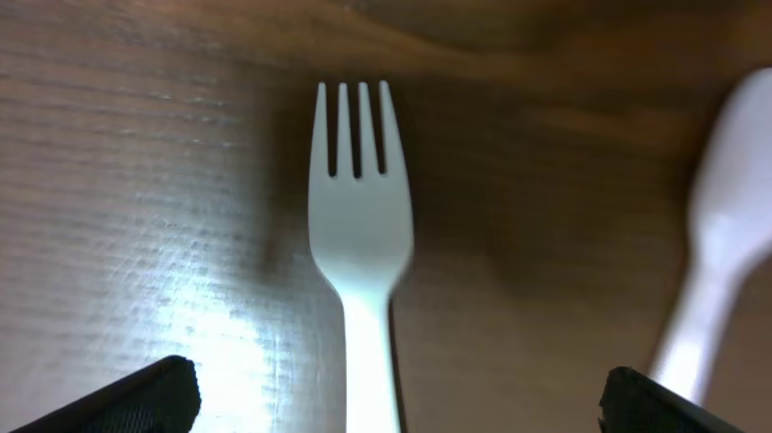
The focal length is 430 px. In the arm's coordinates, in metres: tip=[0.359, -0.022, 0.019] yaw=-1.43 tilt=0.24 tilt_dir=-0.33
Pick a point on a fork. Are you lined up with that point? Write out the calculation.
Fork: at (360, 207)
Spot straight below the gripper: (384, 334)
Offset right in the image: about -0.006 m
Offset up in the image: about 0.038 m
Image right, in the arm's axes = (cos(yaw), sin(yaw)) = (cos(-1.43), sin(-1.43)) = (0.140, -0.990)
Image up, in the arm's axes = (-sin(yaw), cos(yaw)) = (0.990, 0.140)
Move = offset right * image right + offset up * image up = -0.006 * (0.140, -0.990) + 0.038 * (0.990, 0.140) = (0.037, 0.011) m
New position = tip + move = (0.359, -0.022) + (0.037, 0.011) = (0.396, -0.011) m
Distance to move = sqrt(0.037^2 + 0.011^2) = 0.039 m
Lined up (within 0.02 m)? 0.039 >= 0.02, so no
